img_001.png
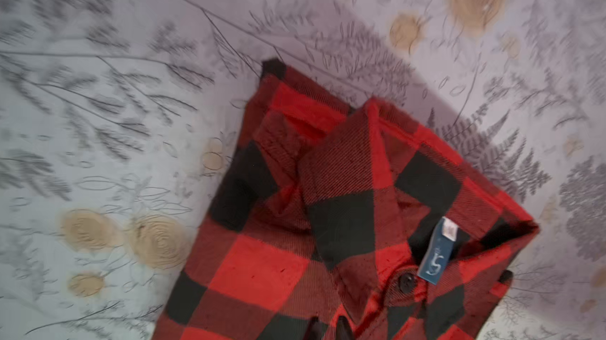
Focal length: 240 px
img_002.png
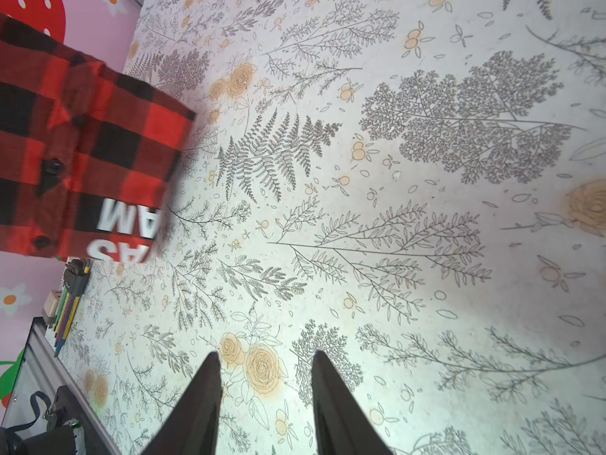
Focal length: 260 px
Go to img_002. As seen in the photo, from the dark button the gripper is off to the right.
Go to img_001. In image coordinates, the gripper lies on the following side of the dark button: left.
